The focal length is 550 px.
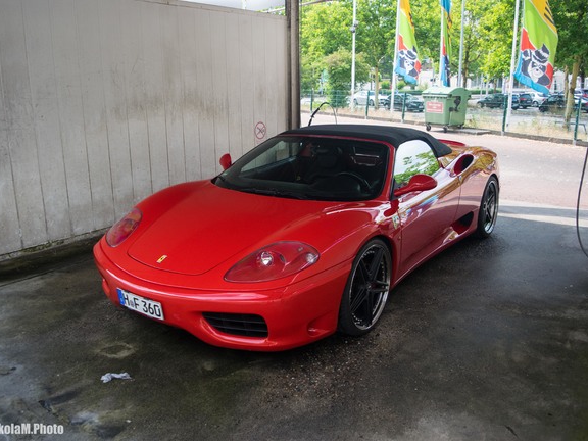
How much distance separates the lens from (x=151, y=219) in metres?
3.72

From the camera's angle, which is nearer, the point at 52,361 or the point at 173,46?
the point at 52,361

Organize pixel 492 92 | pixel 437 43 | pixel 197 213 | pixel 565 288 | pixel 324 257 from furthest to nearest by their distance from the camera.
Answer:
pixel 492 92 > pixel 437 43 > pixel 565 288 > pixel 197 213 > pixel 324 257

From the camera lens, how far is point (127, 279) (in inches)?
124

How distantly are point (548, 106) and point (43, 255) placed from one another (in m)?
18.4

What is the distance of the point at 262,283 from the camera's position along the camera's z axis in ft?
9.64

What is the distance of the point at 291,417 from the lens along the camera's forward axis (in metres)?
2.73

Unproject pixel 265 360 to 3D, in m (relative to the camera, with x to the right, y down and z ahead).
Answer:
(-0.17, 0.84, 3.26)

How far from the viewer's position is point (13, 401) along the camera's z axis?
2833mm

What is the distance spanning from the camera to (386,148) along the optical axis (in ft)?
13.5

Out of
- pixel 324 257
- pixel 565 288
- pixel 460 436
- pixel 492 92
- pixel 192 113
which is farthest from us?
pixel 492 92

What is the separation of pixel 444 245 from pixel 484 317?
1.03m

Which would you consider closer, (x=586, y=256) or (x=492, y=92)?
(x=586, y=256)

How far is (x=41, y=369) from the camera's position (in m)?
3.16

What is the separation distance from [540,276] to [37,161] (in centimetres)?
468

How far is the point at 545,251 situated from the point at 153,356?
158 inches

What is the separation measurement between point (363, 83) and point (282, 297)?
40913 mm

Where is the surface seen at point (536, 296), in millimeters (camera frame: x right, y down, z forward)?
(1914, 600, 4290)

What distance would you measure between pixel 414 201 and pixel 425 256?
22.8 inches

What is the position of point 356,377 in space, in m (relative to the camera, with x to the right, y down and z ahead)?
(0.36, 0.89, 3.09)

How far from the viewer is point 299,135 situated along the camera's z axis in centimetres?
451

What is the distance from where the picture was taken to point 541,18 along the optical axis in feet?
51.1

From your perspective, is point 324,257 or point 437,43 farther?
point 437,43
